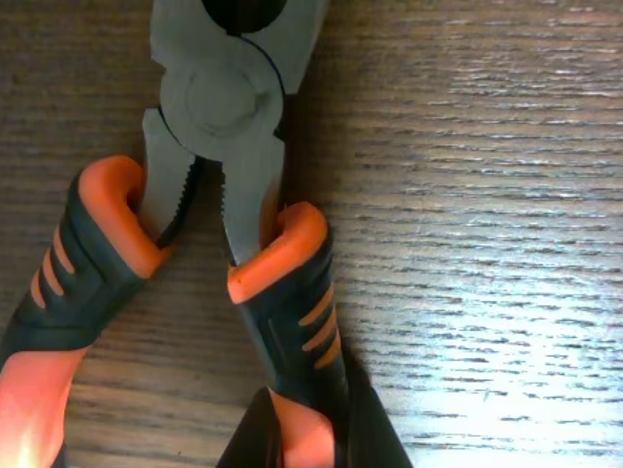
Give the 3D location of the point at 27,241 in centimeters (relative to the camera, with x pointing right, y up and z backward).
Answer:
(-5.3, -0.1, -8.6)

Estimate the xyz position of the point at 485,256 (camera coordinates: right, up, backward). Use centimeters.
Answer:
(3.1, -0.4, -8.2)

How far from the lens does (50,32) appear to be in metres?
0.071

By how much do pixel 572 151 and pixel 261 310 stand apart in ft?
0.182

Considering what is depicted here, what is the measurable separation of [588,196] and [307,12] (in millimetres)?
54

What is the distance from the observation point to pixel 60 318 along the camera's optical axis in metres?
0.075

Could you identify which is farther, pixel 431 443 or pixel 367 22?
pixel 431 443

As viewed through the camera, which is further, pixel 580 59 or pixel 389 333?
pixel 389 333

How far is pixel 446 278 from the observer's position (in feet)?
0.277

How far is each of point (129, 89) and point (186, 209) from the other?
0.021 metres

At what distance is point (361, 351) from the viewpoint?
92mm

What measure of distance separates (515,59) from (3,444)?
0.106 metres

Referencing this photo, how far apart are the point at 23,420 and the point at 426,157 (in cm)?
8.2

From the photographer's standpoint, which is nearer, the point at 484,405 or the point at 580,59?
the point at 580,59

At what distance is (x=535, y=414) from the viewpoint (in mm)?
96

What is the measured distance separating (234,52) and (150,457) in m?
0.092

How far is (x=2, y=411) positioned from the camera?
0.256 ft

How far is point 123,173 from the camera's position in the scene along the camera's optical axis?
72mm

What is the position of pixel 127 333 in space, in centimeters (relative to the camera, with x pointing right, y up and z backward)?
(-3.7, -2.0, -9.3)

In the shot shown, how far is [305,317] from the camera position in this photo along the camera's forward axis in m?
0.073

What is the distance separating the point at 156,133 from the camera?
70mm
